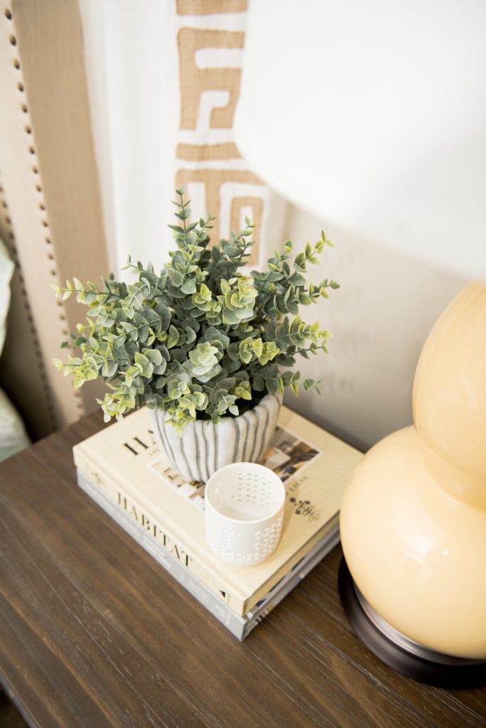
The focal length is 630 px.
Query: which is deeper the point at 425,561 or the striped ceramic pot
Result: That would be the striped ceramic pot.
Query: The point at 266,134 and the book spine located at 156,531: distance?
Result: Looks like 46.2 cm.
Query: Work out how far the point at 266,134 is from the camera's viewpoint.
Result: Looks like 40.6 cm.
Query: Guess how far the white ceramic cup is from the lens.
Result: It's about 68.6 cm away.
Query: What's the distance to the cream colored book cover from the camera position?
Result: It's roughly 72.2 cm from the lens.
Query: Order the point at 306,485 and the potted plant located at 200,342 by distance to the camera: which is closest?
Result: The potted plant located at 200,342 is nearer the lens.
